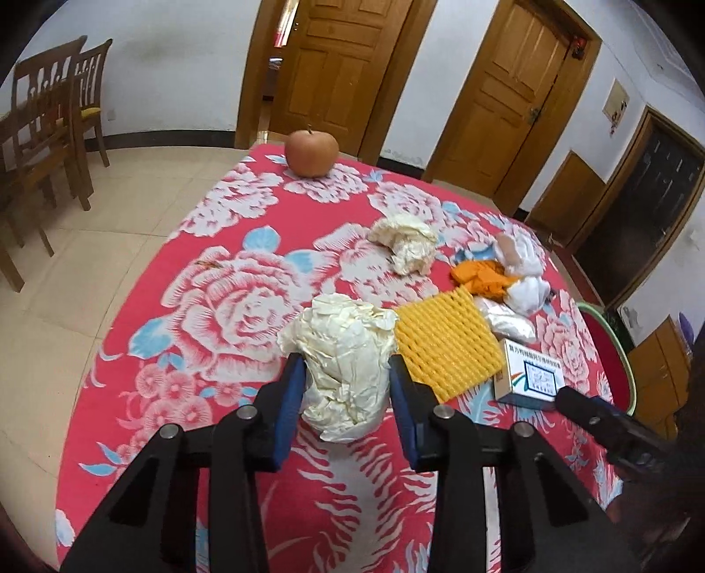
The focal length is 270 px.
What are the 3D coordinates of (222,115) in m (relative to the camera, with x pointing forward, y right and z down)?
(1.344, -0.825, -1.141)

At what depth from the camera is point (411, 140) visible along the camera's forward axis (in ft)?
5.235

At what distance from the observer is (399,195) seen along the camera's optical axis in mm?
366

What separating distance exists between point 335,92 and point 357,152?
19.72 inches

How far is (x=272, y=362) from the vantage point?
16.0cm

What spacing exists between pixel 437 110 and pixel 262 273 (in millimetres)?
1794

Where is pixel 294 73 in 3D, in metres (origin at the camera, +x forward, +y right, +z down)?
(1.491, -0.405, -1.604)

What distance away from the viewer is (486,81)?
1.358m

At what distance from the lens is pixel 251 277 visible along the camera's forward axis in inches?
7.85

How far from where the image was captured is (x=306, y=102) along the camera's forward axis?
5.409 ft

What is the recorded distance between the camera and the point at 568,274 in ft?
5.876

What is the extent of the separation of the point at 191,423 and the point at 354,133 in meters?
2.038

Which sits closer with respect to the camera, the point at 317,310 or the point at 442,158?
the point at 317,310

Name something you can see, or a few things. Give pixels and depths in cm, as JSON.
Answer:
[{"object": "red floral tablecloth", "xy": [229, 309], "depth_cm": 17.6}, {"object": "crumpled cream paper wad", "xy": [342, 366], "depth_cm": 10.6}]

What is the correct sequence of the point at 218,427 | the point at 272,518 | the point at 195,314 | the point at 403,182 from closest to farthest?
the point at 218,427
the point at 272,518
the point at 195,314
the point at 403,182

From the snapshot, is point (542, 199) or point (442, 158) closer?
point (442, 158)

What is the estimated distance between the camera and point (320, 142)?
0.295 m

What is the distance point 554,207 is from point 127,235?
10.292ft
